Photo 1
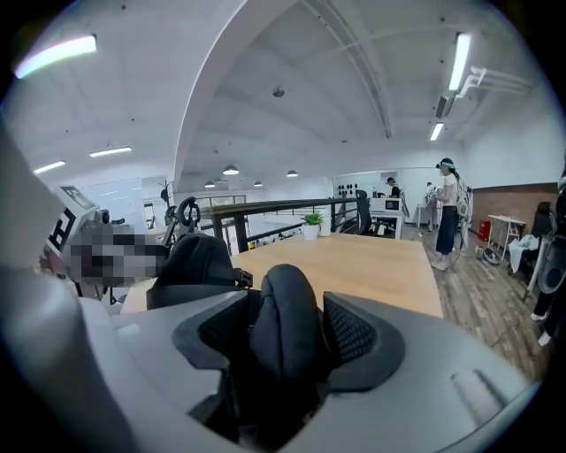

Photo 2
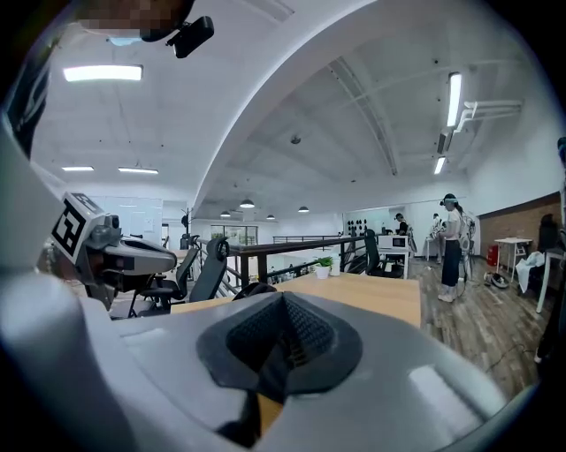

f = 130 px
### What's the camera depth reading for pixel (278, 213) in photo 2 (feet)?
21.0

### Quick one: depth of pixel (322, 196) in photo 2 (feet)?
20.9

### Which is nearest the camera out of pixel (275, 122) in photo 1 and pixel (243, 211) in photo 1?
pixel (243, 211) in photo 1

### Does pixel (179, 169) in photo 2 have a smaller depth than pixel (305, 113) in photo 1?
No

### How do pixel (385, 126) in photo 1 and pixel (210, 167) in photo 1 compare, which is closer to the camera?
pixel (385, 126) in photo 1

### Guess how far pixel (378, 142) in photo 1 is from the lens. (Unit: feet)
13.8

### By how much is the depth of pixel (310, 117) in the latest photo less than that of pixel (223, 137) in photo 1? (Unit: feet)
4.9

